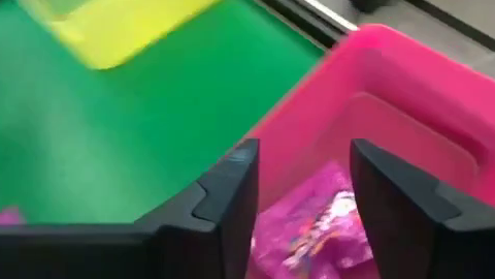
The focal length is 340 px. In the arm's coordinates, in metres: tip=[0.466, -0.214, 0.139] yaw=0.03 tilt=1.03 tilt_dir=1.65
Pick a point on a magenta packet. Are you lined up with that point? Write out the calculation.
Magenta packet: pixel (311, 224)
Where the gripper would land if lowered straight down: (314, 249)
Error right in the picture ≈ -0.001 m
Error up in the picture ≈ 0.015 m
Picture right, in the arm's axes = (cos(yaw), sin(yaw)) = (cos(0.03), sin(0.03)) = (1.000, 0.030)
Picture up, in the arm's axes = (-sin(yaw), cos(yaw)) = (-0.030, 1.000)
Move = error right · picture right + error up · picture up = -0.001 · (1.000, 0.030) + 0.015 · (-0.030, 1.000) = (-0.001, 0.015) m
Target = tip + move = (0.466, -0.214) + (-0.001, 0.015) = (0.465, -0.199) m
Length of the move = √((-0.001)² + 0.015²) = 0.015 m
Lined up (within 0.02 m)? 0.015 < 0.02, so yes
